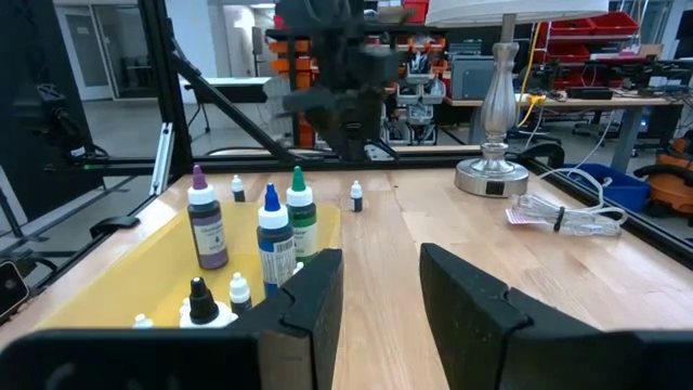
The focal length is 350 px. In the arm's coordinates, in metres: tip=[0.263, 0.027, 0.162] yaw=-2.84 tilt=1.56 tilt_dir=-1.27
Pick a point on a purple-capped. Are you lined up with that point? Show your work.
Purple-capped: pixel (207, 226)
Spot straight below the gripper: below the image
Error right in the image ≈ -0.169 m
Error up in the image ≈ 0.246 m
Image right, in the arm's axes = (cos(yaw), sin(yaw)) = (cos(-2.84), sin(-2.84)) = (-0.955, -0.297)
Image up, in the arm's axes = (-sin(yaw), cos(yaw)) = (0.297, -0.955)
Move = error right × image right + error up × image up = -0.169 × (-0.955, -0.297) + 0.246 × (0.297, -0.955) = (0.234, -0.185) m
New position = tip + move = (0.263, 0.027) + (0.234, -0.185) = (0.497, -0.158) m
Length of the move = √(0.234² + (-0.185)²) = 0.298 m
Lined up (within 0.02 m)? 0.298 ≥ 0.02, so no
